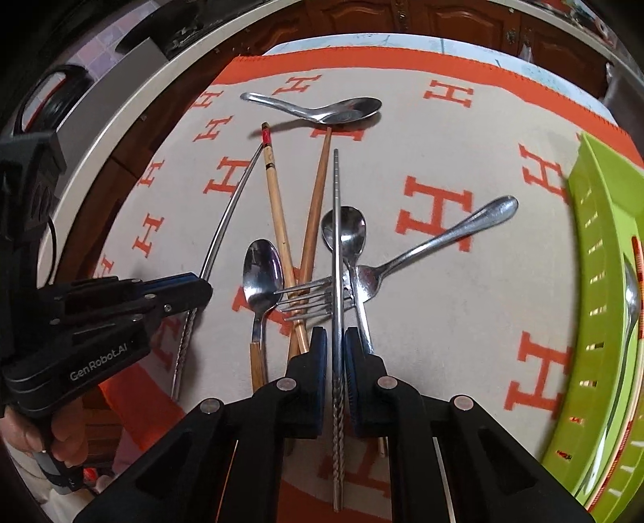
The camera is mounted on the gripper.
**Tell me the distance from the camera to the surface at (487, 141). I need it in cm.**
About 14.7 centimetres.

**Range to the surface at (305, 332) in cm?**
The depth is 13.6 centimetres.

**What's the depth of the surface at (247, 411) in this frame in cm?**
6.6 centimetres from the camera.

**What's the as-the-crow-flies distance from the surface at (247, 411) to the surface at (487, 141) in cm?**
roughly 22.8 centimetres

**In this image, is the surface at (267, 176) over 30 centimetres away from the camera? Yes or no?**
No.

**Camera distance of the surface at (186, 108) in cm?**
35.8 centimetres, roughly.

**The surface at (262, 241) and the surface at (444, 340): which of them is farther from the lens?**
The surface at (262, 241), it's more distant.

